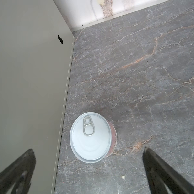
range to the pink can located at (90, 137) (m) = 0.186
